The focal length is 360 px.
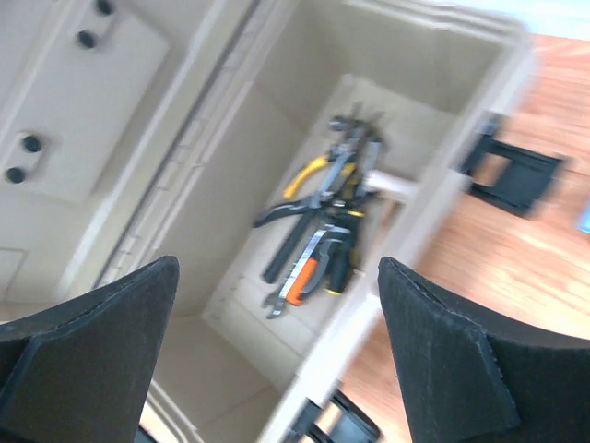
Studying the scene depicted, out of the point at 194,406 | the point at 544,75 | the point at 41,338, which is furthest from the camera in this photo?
the point at 544,75

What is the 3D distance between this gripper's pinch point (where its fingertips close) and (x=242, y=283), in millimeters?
374

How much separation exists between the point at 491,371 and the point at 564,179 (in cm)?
40.8

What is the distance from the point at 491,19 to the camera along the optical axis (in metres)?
0.271

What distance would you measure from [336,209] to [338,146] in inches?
3.31

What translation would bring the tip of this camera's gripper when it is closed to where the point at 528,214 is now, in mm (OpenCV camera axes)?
(188, -23, 124)

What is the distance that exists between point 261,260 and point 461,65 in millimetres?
333

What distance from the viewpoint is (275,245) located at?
498 millimetres

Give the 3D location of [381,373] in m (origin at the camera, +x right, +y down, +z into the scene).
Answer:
(0.105, 0.182, 0.421)

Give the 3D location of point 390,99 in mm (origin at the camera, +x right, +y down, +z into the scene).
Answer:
(126, -154, 460)

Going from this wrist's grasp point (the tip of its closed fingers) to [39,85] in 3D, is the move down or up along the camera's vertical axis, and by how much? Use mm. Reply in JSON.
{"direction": "up", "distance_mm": 121}

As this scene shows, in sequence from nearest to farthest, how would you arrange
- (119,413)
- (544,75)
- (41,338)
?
1. (41,338)
2. (119,413)
3. (544,75)

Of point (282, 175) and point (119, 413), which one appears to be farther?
point (282, 175)

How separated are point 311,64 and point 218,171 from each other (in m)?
0.167

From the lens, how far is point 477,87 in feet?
1.110

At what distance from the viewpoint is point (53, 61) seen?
269 millimetres

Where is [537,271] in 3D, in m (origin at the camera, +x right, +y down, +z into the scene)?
(0.259, 0.056, 0.375)

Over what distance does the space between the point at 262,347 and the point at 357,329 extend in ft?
0.811

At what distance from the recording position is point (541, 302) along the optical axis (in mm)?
369

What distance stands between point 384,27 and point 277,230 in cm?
27.8

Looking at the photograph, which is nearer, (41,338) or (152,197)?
(41,338)

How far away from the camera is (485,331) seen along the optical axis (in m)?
0.074

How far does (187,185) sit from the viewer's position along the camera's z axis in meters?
0.375

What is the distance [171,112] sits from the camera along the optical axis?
1.179ft

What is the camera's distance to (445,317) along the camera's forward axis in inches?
3.38

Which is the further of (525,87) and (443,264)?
(443,264)

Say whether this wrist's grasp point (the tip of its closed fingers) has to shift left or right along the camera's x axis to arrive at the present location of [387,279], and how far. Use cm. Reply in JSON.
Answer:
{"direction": "right", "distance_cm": 4.3}
